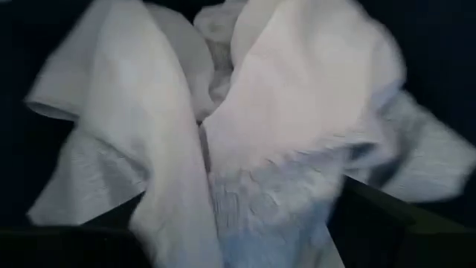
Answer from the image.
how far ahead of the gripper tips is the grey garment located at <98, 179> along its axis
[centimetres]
1.5 centimetres

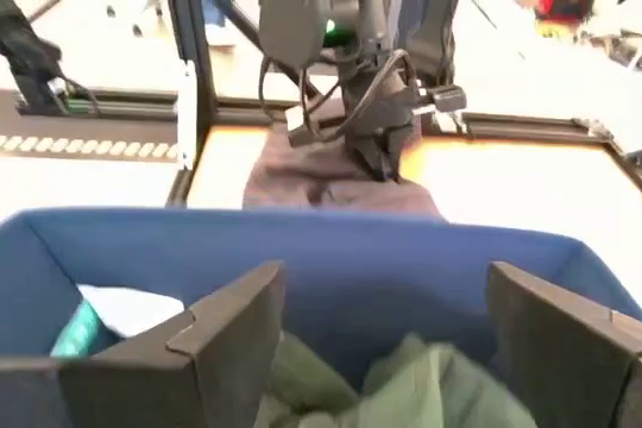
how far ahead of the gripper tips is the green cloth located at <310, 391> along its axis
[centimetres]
5.3 centimetres

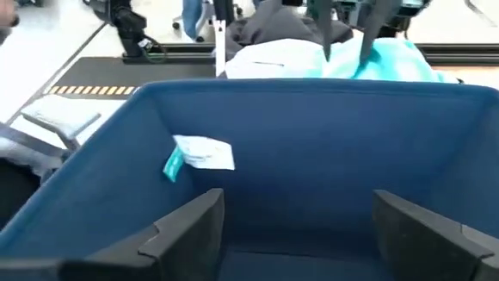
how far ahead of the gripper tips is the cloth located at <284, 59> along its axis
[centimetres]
40.5 centimetres

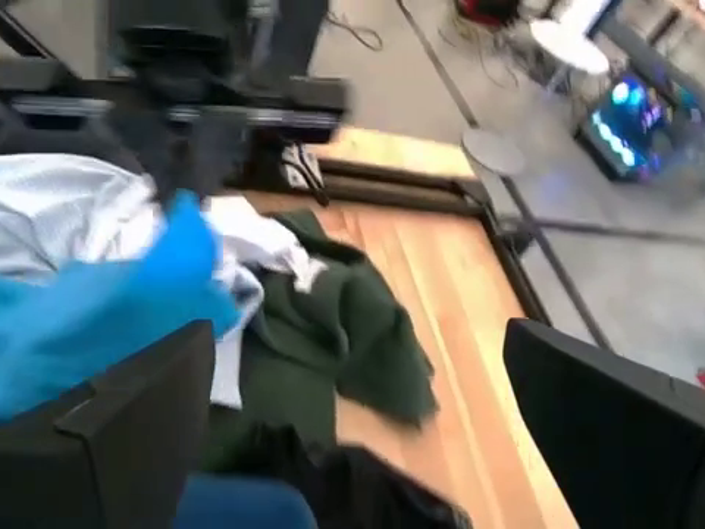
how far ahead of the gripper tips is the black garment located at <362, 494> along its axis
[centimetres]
21.1 centimetres

